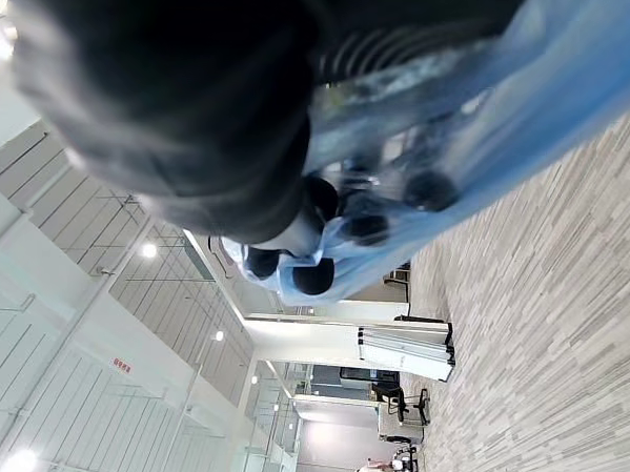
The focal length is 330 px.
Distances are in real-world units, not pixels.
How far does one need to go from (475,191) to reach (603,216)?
1.561 m

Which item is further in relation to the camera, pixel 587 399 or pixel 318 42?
pixel 587 399

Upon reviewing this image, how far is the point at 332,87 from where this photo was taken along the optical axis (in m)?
0.082

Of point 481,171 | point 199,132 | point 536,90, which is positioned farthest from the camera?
point 481,171

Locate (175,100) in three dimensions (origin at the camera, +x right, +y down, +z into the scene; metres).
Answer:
(-0.018, -0.017, 0.041)

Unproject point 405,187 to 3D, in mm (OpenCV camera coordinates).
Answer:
(27, -14, 102)

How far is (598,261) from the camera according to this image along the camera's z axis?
1.299 m

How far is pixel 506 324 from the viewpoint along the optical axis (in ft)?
6.702

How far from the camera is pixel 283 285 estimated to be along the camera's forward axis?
10.0cm

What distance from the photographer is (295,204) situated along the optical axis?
8.2 cm

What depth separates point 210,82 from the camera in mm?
43

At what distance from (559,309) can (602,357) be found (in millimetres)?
313

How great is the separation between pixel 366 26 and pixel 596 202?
166.9cm

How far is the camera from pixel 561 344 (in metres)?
1.492

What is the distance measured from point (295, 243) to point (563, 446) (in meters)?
1.933

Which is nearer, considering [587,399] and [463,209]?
[463,209]

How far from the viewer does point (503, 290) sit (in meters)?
2.100

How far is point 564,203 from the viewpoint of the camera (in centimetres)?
153.9

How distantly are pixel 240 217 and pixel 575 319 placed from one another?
1.769 m

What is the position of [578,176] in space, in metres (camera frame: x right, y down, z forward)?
(1.094, -0.246, 1.452)

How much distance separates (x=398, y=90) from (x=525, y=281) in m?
2.103

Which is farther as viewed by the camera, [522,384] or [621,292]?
[522,384]

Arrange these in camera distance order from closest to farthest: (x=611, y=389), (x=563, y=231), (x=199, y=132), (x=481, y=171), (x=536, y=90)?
(x=199, y=132) < (x=536, y=90) < (x=481, y=171) < (x=611, y=389) < (x=563, y=231)
